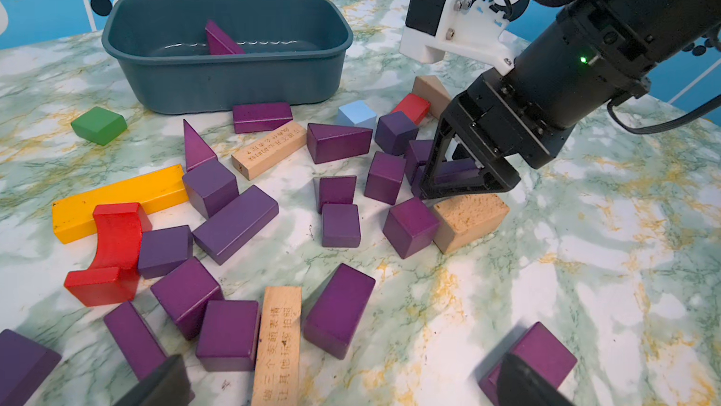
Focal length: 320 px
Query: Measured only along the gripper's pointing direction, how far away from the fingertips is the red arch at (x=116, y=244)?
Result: Looks like 119 mm.
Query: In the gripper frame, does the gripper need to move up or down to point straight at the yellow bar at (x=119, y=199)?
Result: The gripper should go down.
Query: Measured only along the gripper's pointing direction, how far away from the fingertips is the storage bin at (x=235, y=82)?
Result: Looks like 269 mm.
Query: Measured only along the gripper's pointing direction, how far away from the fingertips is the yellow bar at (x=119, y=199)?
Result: Looks like 152 mm.
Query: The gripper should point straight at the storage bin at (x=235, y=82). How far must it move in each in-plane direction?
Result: Translate 102 mm left and 35 mm up.
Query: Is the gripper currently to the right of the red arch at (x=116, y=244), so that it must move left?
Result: yep
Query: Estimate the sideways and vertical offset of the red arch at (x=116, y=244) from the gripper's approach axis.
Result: Shift 153 mm left and 43 mm down.
